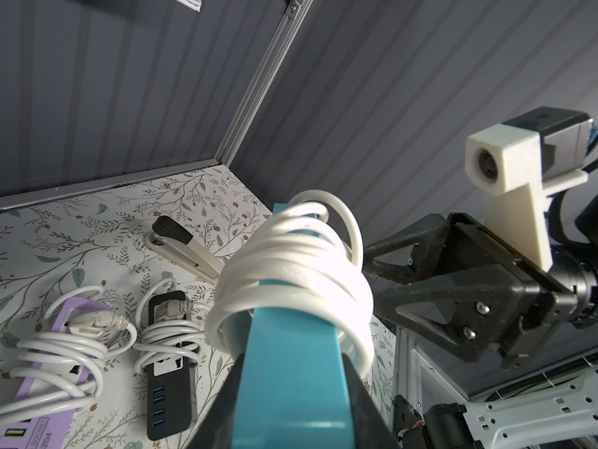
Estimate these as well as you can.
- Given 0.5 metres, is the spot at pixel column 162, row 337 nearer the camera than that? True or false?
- True
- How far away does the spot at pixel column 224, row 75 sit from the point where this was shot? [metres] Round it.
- That's 0.57 metres.
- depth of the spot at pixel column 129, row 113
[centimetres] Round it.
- It's roughly 45 centimetres from the lens.
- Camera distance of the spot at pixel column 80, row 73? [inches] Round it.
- I'd say 14 inches.
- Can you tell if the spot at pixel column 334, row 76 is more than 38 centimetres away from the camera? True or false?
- True
